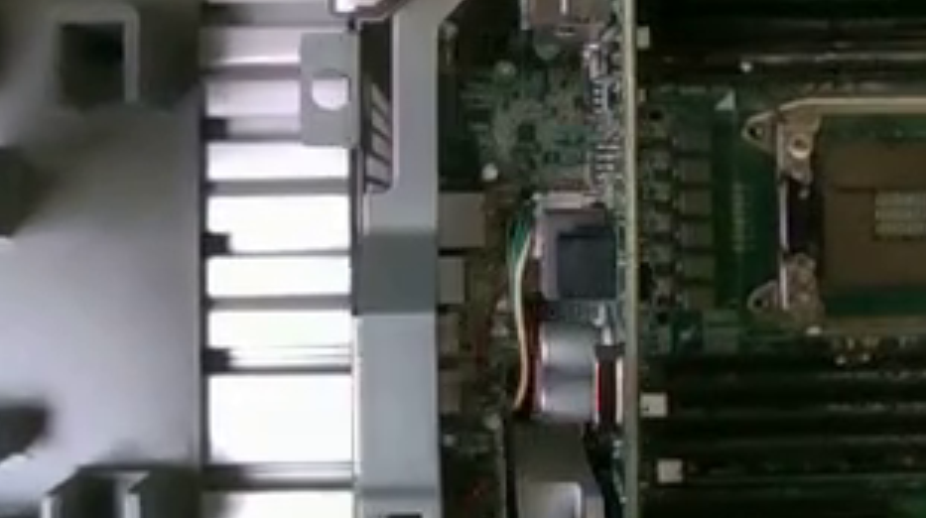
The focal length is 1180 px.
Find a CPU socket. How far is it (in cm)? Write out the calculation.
Pixel: (906, 200)
Opposite edges: (892, 101), (896, 333)
Apparent size = √((896 − 892)² + (333 − 101)²) = 232 px
Physical size ≈ 7.6 cm
Distance from the camera = focal length × physical size / apparent size = 1180 × 7.6 / 232 = 38.7 cm
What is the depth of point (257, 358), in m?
0.403
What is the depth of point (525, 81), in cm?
38.8
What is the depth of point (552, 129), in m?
0.387
